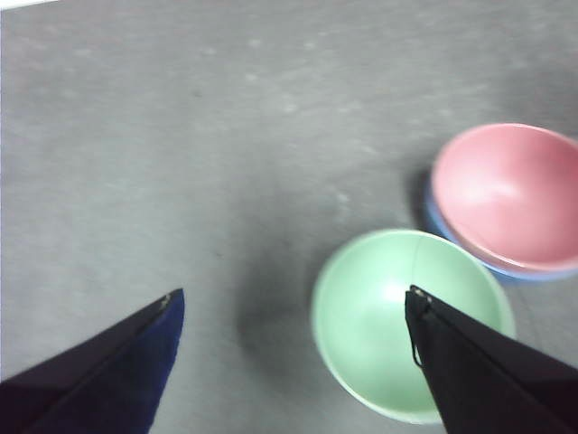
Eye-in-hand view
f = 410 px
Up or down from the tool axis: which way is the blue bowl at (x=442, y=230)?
down
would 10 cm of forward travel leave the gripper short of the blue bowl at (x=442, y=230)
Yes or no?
yes
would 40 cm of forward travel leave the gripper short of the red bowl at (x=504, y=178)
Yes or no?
no
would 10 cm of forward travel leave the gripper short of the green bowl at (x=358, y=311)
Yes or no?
yes
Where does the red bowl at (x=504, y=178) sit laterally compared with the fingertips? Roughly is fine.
right 8 in
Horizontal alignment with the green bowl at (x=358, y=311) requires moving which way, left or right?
right
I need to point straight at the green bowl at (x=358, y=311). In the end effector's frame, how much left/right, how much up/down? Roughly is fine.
right 2 in and down 6 in
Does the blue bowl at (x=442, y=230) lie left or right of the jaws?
right
